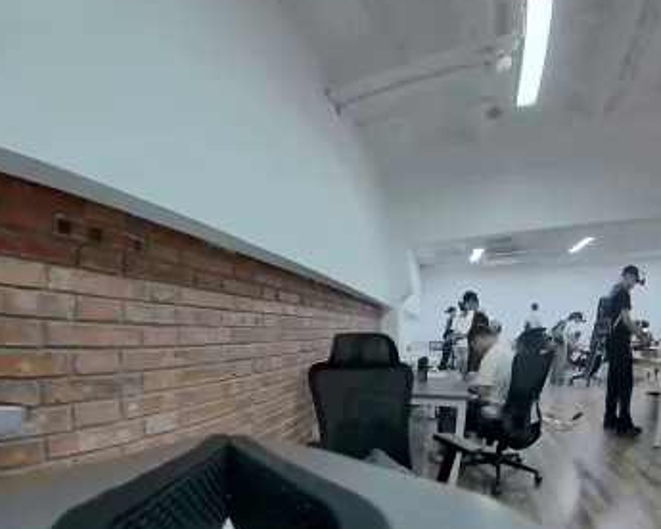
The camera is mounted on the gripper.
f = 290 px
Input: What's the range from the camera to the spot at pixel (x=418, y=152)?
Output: 326.1 centimetres.
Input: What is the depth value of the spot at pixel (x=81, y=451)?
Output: 37.6 centimetres.
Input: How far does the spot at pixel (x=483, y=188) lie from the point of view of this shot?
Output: 297.6 centimetres.
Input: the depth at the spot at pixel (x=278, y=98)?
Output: 115.4 centimetres.
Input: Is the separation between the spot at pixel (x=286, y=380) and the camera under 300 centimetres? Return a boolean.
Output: True
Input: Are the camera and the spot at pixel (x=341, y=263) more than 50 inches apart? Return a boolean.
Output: True
